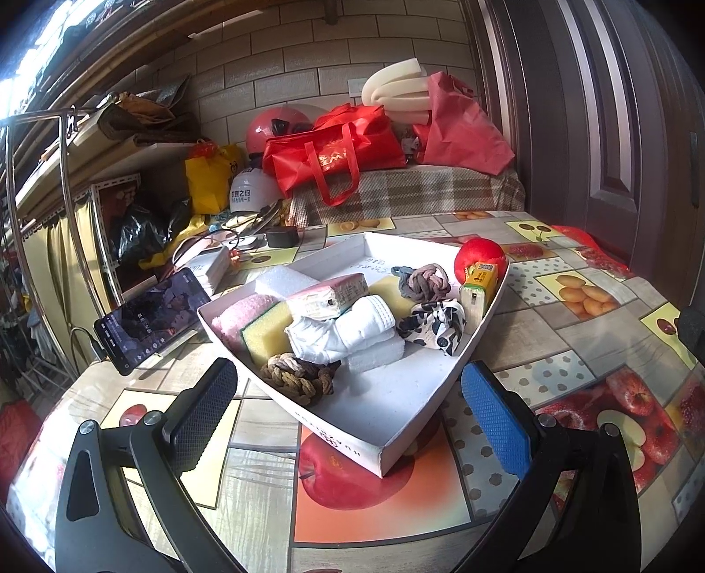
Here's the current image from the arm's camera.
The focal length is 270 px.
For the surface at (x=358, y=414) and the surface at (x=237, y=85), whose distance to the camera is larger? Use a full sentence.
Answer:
Depth comparison of the surface at (x=358, y=414) and the surface at (x=237, y=85): the farther is the surface at (x=237, y=85).
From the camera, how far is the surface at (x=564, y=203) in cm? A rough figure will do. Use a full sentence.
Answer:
The distance from the camera to the surface at (x=564, y=203) is 69 centimetres.
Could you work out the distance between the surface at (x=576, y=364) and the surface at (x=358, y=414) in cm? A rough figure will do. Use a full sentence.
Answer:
Measured point to point, the surface at (x=576, y=364) and the surface at (x=358, y=414) are 21 centimetres apart.
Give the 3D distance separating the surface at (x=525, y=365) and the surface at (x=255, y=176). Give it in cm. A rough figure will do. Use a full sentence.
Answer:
The surface at (x=525, y=365) and the surface at (x=255, y=176) sit about 91 centimetres from each other.
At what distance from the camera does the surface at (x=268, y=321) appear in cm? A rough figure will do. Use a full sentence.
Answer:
From the look of it, the surface at (x=268, y=321) is 23 centimetres from the camera.
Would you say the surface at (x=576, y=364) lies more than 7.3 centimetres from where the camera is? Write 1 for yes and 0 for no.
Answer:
1
